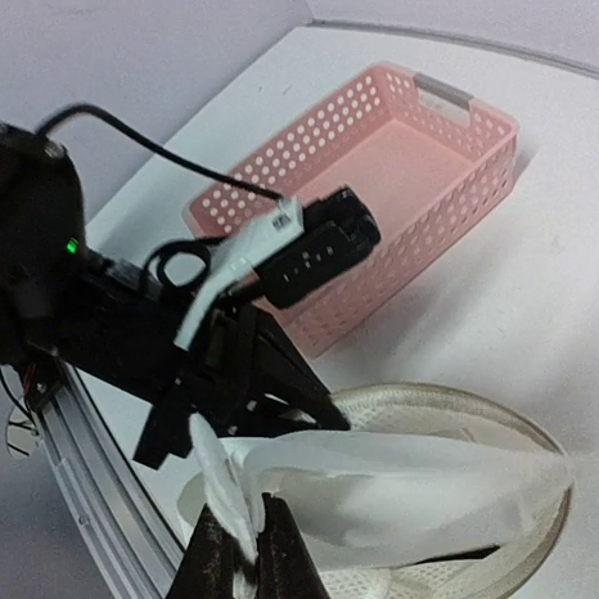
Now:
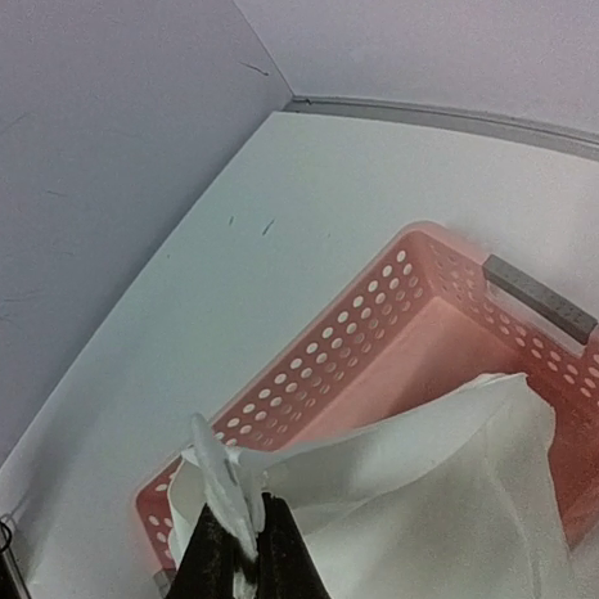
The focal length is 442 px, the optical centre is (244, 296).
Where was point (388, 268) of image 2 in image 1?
[360, 85]
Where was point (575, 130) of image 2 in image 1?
[506, 42]
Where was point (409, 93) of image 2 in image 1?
[395, 17]
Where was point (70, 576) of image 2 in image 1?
hidden
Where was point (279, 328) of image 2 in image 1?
hidden
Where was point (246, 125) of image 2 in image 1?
[274, 33]
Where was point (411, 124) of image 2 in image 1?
[394, 36]
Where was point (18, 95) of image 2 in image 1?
out of view
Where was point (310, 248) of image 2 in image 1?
[314, 100]
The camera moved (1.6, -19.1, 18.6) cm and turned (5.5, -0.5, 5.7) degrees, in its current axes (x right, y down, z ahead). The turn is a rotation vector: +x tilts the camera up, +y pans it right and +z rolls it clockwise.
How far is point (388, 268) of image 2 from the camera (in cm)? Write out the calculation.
Match in image 1: (360, 85)
Lens distortion: too large to triangulate
Depth by eye ≈ 29.3 cm
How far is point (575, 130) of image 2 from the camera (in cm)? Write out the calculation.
Match in image 1: (506, 42)
Lens distortion: too large to triangulate
Depth by eye ≈ 34.1 cm
